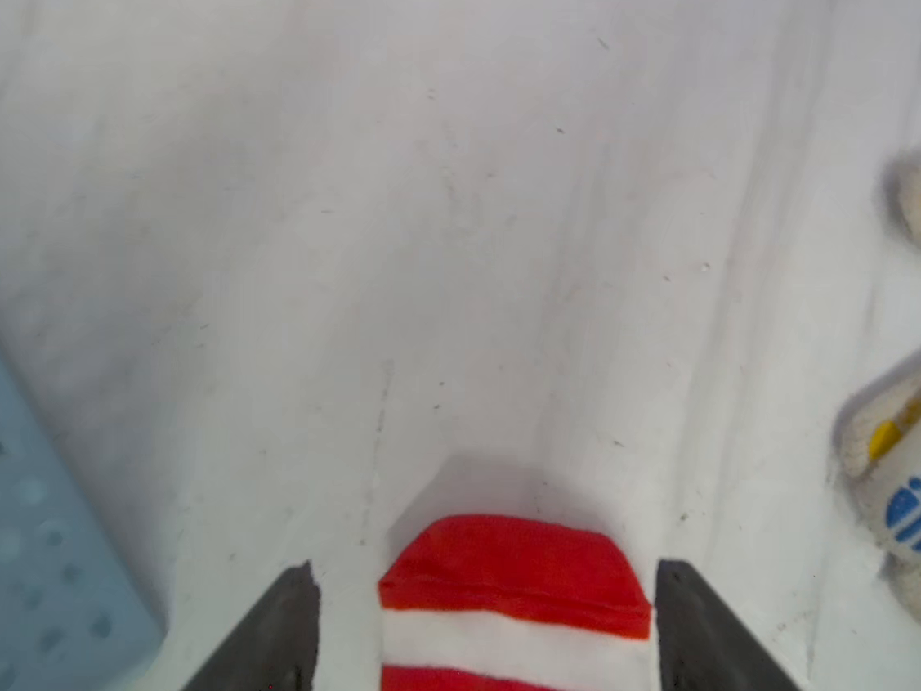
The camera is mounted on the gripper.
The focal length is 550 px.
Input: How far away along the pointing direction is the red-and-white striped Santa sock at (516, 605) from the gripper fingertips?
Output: 3.6 cm
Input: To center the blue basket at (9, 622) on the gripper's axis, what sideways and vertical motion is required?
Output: 11.4 cm to the left, 4.0 cm down
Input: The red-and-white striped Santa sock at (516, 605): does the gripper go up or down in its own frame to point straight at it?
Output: down
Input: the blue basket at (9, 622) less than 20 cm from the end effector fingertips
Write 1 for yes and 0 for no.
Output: 1
